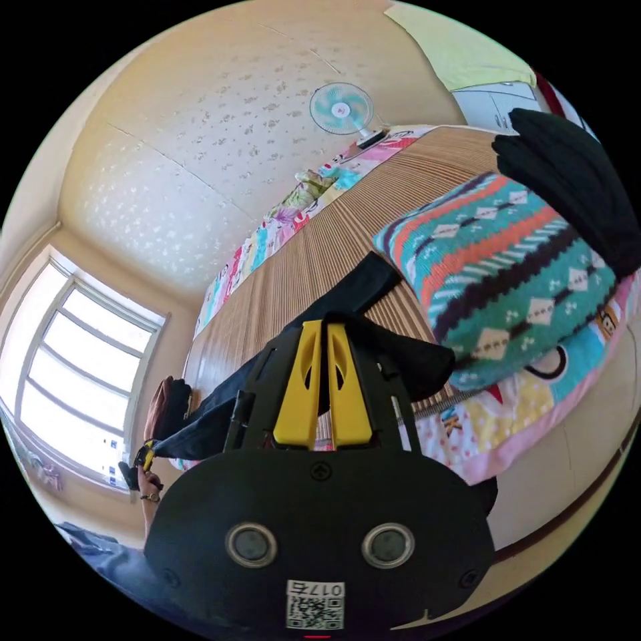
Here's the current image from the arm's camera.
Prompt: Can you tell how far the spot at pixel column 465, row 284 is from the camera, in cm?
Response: 16.6 cm

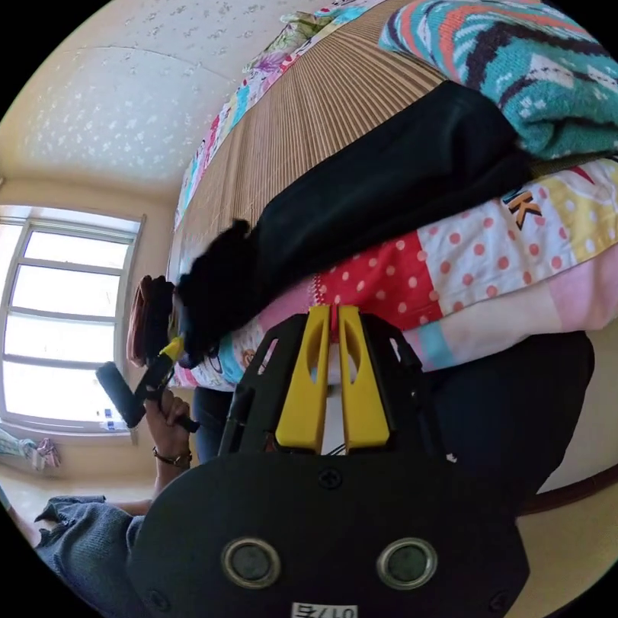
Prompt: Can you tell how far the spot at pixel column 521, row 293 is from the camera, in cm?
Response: 9.6 cm

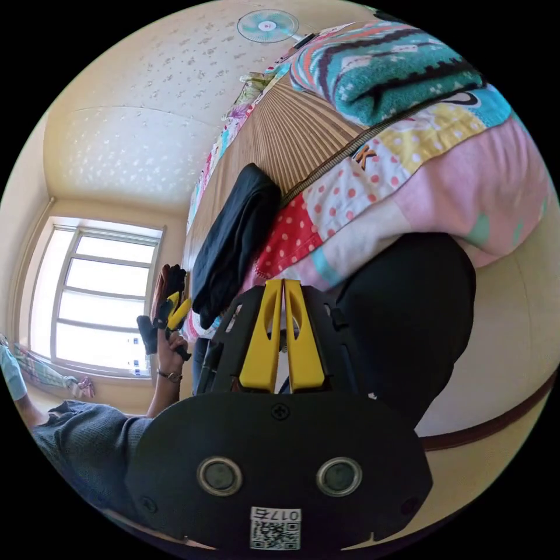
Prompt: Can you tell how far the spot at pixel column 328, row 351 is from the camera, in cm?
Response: 6.9 cm

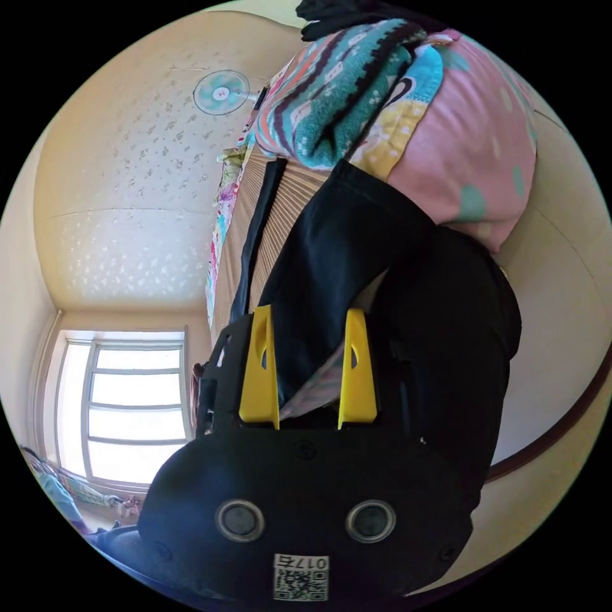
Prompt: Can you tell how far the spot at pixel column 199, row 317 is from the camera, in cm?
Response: 201.8 cm

